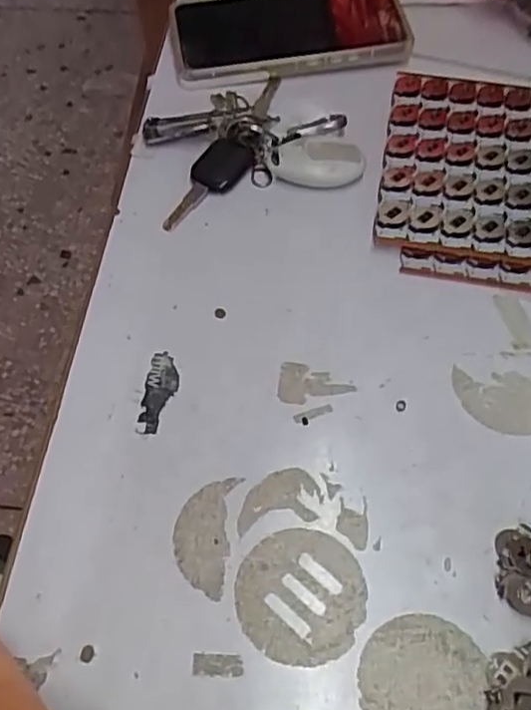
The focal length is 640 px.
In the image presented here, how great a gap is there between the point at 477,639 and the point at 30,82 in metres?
1.854

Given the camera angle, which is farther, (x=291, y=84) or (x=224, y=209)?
(x=291, y=84)

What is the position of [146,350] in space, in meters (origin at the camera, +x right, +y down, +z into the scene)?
(-0.061, -0.002, 0.330)

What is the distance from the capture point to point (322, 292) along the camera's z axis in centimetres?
35.1

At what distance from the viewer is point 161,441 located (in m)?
0.305

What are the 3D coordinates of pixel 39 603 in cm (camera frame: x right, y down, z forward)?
(-9.4, 10.3, 26.4)

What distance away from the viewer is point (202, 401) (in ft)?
1.034

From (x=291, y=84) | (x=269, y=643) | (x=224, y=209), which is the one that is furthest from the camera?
(x=291, y=84)

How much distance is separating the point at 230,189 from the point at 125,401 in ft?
0.497

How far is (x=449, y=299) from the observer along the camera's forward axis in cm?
35.0

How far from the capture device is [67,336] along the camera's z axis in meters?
1.243

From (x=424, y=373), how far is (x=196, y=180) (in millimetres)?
179

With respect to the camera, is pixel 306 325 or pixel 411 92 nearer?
pixel 306 325

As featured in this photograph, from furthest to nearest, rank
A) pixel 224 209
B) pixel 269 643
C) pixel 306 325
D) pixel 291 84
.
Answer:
pixel 291 84 > pixel 224 209 > pixel 306 325 > pixel 269 643

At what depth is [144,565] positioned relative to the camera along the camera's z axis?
275 millimetres

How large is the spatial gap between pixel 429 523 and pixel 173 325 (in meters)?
0.161

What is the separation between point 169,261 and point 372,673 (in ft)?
0.770

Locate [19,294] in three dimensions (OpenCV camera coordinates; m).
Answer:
(-0.503, -0.123, 1.304)

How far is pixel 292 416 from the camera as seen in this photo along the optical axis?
12.28 inches

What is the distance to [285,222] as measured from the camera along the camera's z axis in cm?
37.9

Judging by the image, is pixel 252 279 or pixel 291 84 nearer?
pixel 252 279

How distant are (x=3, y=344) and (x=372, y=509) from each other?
108.5cm

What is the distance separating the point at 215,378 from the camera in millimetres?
322
